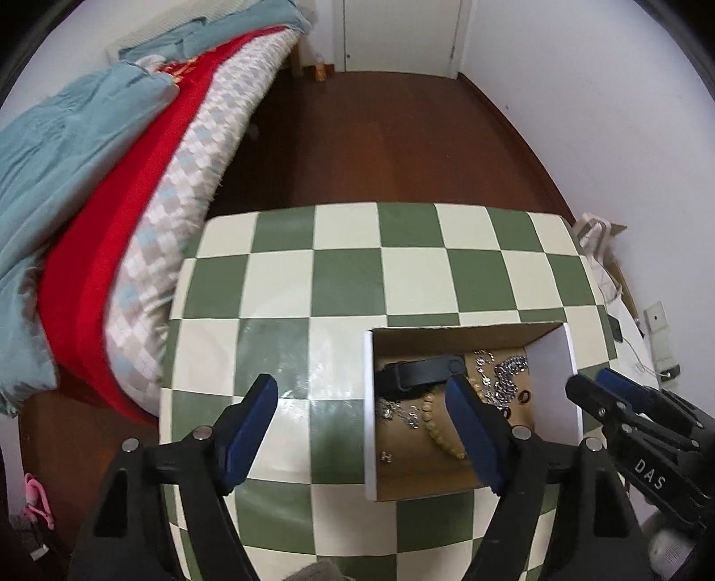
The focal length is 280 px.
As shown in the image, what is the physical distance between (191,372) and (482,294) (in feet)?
1.061

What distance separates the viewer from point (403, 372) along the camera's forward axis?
201mm

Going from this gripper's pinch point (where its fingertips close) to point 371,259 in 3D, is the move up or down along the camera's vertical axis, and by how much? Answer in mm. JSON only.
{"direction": "up", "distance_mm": 82}

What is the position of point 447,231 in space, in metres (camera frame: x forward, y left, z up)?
(0.313, -0.106, 0.086)

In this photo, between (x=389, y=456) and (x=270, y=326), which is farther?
(x=270, y=326)

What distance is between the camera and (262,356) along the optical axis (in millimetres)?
251

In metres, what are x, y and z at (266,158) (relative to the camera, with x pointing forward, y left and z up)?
(1.029, 0.411, 0.631)

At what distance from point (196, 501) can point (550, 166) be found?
142.4 centimetres

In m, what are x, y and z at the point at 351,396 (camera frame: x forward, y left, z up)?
(0.238, 0.008, -0.085)

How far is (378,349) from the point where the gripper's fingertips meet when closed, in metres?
0.098

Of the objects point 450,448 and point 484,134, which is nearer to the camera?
point 450,448

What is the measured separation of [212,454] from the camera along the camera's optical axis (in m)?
0.065

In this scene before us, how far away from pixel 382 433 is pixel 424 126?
4.642 ft

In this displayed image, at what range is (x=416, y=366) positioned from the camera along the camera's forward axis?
0.656 feet

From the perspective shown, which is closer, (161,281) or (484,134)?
(161,281)

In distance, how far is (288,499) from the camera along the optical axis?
0.196 m

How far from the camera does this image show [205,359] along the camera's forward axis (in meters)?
0.247

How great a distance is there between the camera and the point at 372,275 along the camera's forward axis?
287 mm

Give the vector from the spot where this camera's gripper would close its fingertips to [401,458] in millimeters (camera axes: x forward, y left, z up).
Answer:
(84, -38, -104)

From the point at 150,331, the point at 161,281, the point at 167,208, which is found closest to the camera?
the point at 150,331

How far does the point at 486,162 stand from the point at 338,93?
3.213 ft

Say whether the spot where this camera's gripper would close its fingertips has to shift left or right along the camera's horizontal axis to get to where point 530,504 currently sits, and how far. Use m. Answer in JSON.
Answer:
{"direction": "right", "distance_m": 0.042}

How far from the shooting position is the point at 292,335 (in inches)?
10.25

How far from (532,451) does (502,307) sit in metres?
0.241

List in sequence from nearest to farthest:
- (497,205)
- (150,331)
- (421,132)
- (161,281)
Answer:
1. (150,331)
2. (161,281)
3. (497,205)
4. (421,132)

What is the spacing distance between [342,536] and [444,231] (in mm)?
348

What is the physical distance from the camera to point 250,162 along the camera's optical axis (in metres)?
1.023
